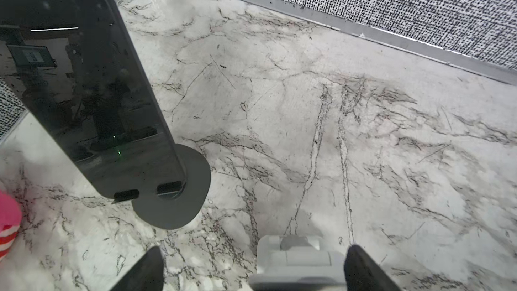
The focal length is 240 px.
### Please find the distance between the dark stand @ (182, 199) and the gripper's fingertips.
0.174m

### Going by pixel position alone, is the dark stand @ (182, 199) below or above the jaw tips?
above

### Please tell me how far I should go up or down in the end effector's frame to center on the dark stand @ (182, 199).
0.092m down

